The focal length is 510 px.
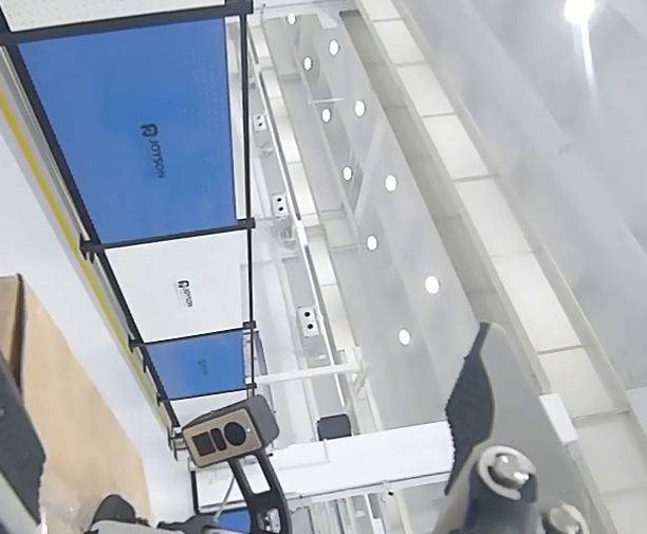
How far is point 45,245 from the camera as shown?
2.457 metres

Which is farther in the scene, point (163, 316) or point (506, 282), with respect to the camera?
point (506, 282)

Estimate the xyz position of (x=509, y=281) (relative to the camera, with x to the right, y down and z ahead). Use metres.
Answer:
(2.733, 0.243, 8.121)

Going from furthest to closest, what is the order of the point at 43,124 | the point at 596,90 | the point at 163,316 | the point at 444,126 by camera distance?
the point at 444,126 → the point at 596,90 → the point at 163,316 → the point at 43,124

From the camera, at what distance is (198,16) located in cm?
220.5

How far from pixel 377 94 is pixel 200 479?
776.3 centimetres

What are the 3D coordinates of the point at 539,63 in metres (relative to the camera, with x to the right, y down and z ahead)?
(3.123, -2.967, 8.154)

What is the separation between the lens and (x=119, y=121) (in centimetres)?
250.4

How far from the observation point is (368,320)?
31.862 ft

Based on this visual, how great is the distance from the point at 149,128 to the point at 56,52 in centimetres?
58.8

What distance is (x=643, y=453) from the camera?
7148 millimetres

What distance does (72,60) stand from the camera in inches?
86.01

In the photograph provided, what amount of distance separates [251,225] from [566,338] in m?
6.131

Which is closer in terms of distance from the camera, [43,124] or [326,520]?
[43,124]

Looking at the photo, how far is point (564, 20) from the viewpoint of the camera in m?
7.602

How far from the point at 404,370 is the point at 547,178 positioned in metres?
3.841

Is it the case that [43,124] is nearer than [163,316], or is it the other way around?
[43,124]

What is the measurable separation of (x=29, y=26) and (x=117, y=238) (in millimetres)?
1456

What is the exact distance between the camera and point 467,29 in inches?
353.08

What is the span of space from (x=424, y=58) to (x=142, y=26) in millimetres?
8604

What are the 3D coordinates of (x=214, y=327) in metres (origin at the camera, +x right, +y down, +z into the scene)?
(-0.960, 0.536, 4.411)

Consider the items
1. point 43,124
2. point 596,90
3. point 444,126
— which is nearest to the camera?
point 43,124

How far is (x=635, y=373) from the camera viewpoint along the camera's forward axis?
7.448 metres
